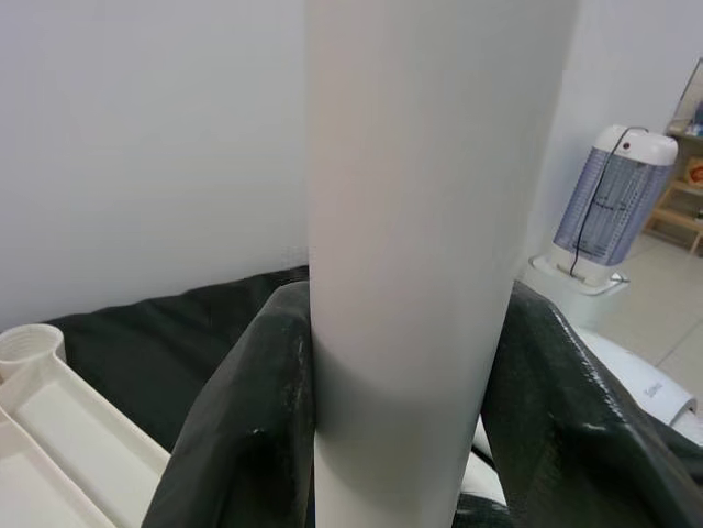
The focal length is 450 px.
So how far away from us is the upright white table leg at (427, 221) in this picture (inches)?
~2.3 in
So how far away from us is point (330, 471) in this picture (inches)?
~3.4 in
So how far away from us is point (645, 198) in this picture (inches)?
~49.5 in
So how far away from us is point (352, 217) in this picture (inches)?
~2.4 in
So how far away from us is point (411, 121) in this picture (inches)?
~2.2 in
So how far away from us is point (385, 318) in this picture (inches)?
~2.5 in
